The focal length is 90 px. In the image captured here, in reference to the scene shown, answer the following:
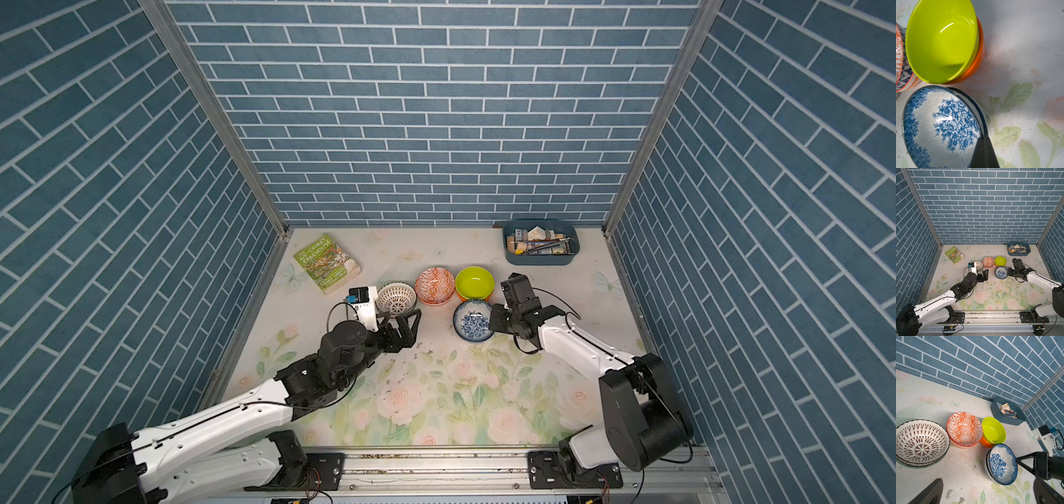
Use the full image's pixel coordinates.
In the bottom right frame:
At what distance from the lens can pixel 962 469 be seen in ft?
0.961

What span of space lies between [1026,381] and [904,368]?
2.254 ft

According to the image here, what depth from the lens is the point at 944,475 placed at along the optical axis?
0.858 feet

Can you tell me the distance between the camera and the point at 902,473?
22.8cm

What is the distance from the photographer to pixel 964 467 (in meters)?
0.299

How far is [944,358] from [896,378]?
0.663ft

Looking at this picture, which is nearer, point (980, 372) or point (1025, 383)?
point (980, 372)

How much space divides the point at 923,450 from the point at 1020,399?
0.745 meters

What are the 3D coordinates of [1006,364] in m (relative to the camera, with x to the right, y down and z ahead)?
(0.153, -0.290, 0.534)

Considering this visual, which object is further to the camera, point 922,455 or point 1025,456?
point 1025,456

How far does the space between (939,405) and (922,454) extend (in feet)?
0.701

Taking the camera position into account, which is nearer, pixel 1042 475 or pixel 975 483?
pixel 1042 475

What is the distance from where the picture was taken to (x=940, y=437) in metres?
0.275

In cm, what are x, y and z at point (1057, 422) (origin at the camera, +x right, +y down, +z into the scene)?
(52.6, 1.8, 59.2)

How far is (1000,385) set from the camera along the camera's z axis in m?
0.625

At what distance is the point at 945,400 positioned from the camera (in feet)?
1.468

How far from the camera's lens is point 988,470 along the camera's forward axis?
0.269m

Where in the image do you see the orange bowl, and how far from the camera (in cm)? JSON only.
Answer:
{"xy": [984, 443], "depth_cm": 34.8}
